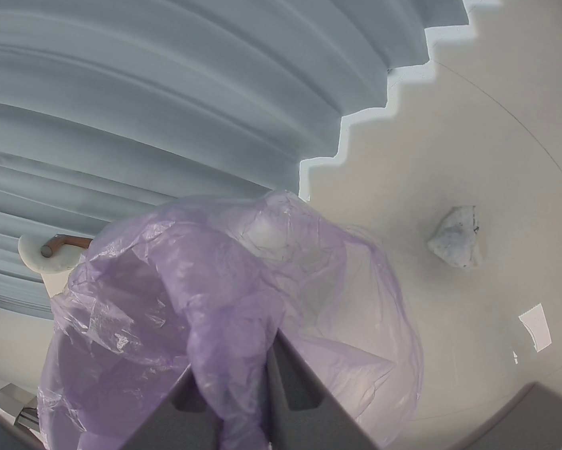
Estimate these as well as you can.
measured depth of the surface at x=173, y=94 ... 404 millimeters
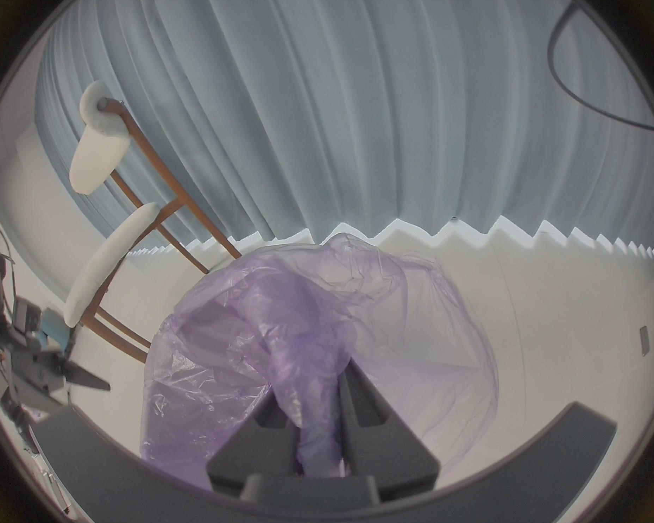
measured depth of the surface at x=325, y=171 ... 509 millimeters
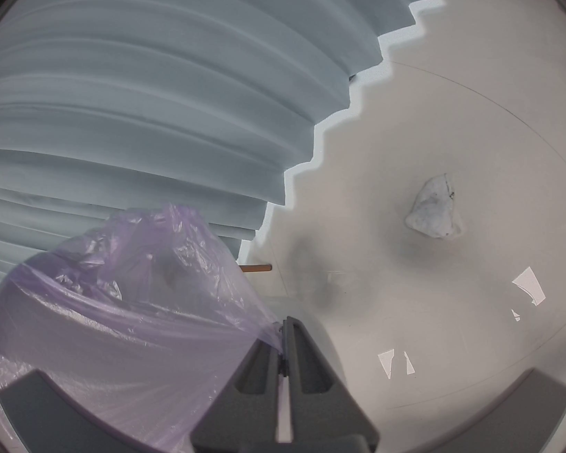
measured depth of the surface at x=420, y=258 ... 290 millimeters
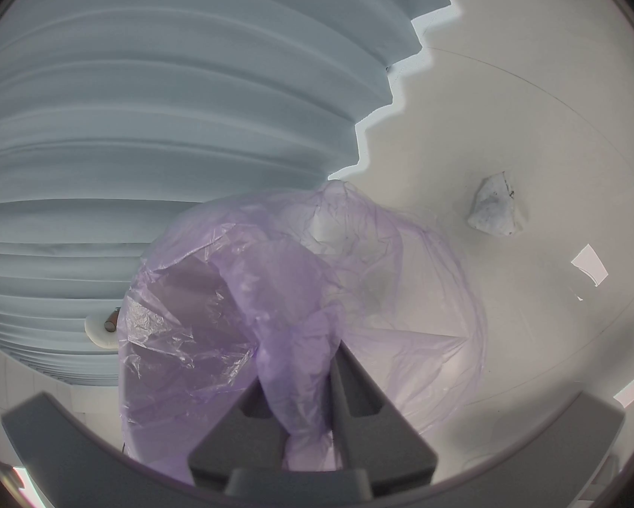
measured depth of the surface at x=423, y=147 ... 396 millimeters
